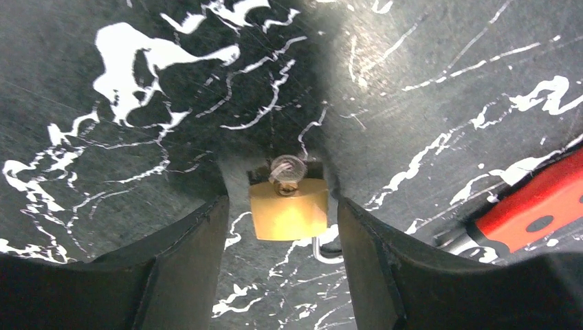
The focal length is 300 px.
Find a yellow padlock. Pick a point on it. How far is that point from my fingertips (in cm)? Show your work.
Where the fingertips would meet: at (281, 203), depth ≈ 14.9 cm
Yellow padlock: at (290, 213), depth ≈ 13.6 cm
Forward = object depth − fingertip depth = 13.6 − 14.9 = -1.3 cm
Right of the fingertips ≈ 0.4 cm
Down from the fingertips ≈ 0.3 cm
Total distance = √(forward² + right² + down²) = √((-1.3)² + 0.4² + 0.3²) = 1.4 cm
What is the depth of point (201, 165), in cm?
13.6
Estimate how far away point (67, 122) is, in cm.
11.9
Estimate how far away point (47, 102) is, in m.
0.11
